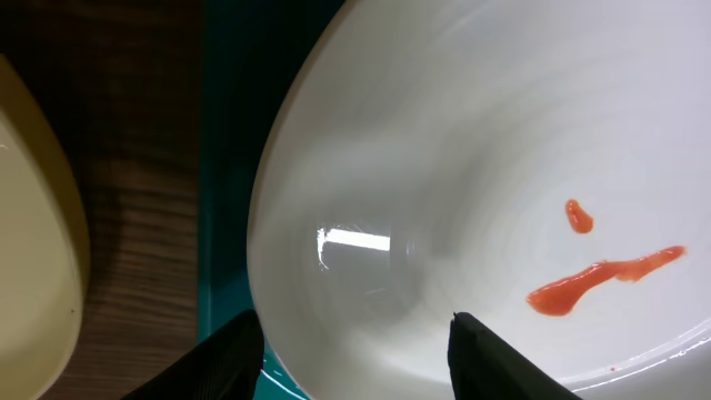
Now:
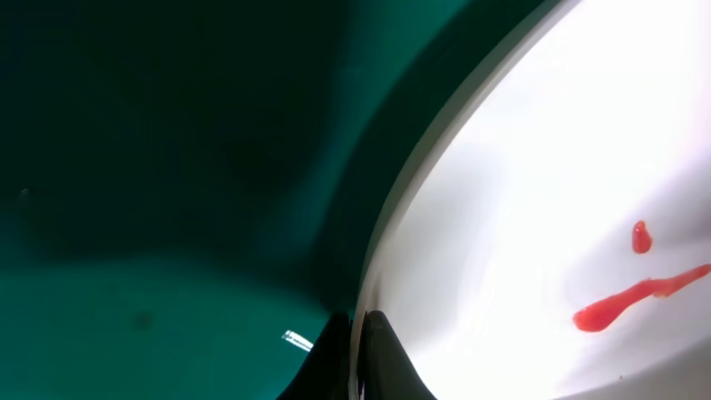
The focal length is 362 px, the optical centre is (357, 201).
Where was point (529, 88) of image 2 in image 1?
out of view
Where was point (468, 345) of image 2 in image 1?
out of view
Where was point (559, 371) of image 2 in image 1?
out of view
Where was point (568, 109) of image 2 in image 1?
out of view
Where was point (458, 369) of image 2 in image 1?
out of view
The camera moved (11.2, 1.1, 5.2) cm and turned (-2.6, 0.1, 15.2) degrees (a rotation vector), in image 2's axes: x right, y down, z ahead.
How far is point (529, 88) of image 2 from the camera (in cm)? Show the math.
Match in image 1: out of view, so can't triangulate
Depth ≈ 7.9 cm
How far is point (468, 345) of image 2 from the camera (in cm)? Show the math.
Match in image 1: out of view, so can't triangulate
Depth ≈ 11.8 cm
